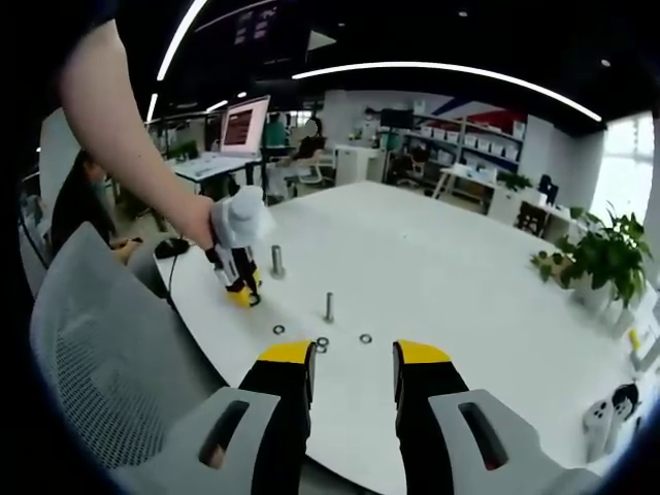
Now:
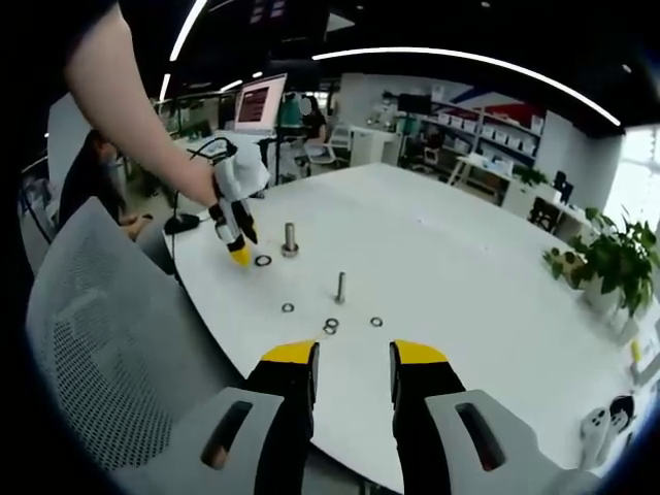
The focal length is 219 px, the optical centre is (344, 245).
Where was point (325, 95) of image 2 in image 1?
[309, 114]
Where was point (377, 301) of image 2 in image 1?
[366, 317]
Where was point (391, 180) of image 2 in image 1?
[377, 198]
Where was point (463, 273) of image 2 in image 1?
[451, 285]
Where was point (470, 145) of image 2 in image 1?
[454, 156]
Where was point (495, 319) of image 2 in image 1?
[485, 326]
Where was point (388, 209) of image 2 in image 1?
[373, 227]
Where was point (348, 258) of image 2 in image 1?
[336, 277]
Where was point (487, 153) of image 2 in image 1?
[470, 162]
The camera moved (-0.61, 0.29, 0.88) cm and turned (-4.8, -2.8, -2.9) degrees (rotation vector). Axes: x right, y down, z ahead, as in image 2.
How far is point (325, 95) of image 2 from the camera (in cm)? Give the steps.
Same point in image 1: (309, 114)
Lens distortion: too large to triangulate
Depth by eye ≈ 495.0 cm
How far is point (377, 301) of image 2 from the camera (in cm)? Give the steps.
Same point in image 1: (366, 317)
Lens distortion: small
Corrected for the turn = (366, 317) rotated by (4.8, 2.8, 2.9) degrees = (373, 299)
Disparity in x = 373 − 377 = -4 px, too small to triangulate
Depth by eye ≈ 35.4 cm
